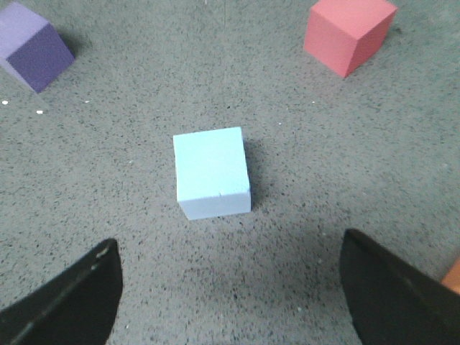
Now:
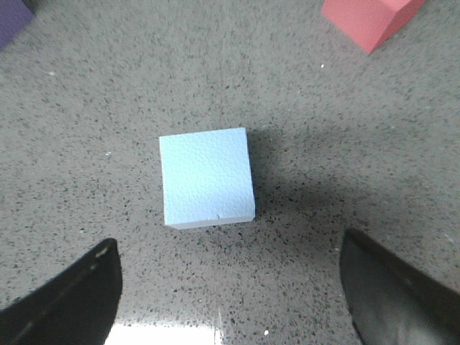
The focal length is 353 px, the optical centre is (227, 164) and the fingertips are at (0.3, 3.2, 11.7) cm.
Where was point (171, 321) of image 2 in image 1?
[182, 298]
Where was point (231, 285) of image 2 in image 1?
[234, 266]
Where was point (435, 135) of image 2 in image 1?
[403, 139]
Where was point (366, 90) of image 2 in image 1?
[342, 106]
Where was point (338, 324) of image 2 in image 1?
[328, 298]
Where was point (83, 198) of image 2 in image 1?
[109, 196]
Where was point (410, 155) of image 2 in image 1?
[383, 155]
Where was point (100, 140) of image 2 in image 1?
[124, 151]
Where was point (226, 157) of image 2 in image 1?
[226, 149]
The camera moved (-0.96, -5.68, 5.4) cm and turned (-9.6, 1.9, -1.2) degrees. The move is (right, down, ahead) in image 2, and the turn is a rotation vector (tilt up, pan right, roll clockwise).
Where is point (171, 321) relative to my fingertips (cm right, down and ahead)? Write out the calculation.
Same point in image 1: (182, 298)
Lens distortion: small
With the camera's turn undone = (182, 298) rotated by (9.6, -1.9, 1.2) degrees = (170, 233)
Parallax in y = 233 - 321 = -88 px
Pixels from centre = 233 - 164 = 69 px
Depth = (focal length * move down - pixels from centre * move ahead) / parallax = (353 * (-5.68) - 69 * 5.4) / (-88) = (-2005.04 - 372.6) / (-88) = -2377.64 / (-88) = 27.0 cm
Right of the camera = (x - centre x) * depth / focal length = (171 - 227) * 27.0 / 353 = -4.3 cm
Down from the camera = (y - centre y) * depth / focal length = (321 - 164) * 27.0 / 353 = 12.0 cm
From the fingertips = (right, down, depth) - fingertips = (-4.3, 12.0, 27.0) - (0.3, 3.2, 11.7) = (-4.6, 8.8, 15.3) cm
Between the fingers? no
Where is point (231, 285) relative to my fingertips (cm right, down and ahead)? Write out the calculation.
Same point in image 1: (234, 266)
Lens distortion: small
With the camera's turn undone = (234, 266) rotated by (9.6, -1.9, 1.2) degrees = (221, 204)
Parallax in y = 204 - 285 = -81 px
Pixels from centre = 204 - 164 = 40 px
Depth = (focal length * move down - pixels from centre * move ahead) / parallax = (353 * (-5.68) - 40 * 5.4) / (-81) = (-2005.04 - 216) / (-81) = -2221.04 / (-81) = 27.4 cm
Right of the camera = (x - centre x) * depth / focal length = (231 - 227) * 27.4 / 353 = 0.3 cm
Down from the camera = (y - centre y) * depth / focal length = (285 - 164) * 27.4 / 353 = 9.4 cm
From the fingertips = (right, down, depth) - fingertips = (0.3, 9.4, 27.4) - (0.3, 3.2, 11.7) = (0.0, 6.2, 15.7) cm
Between the fingers? no
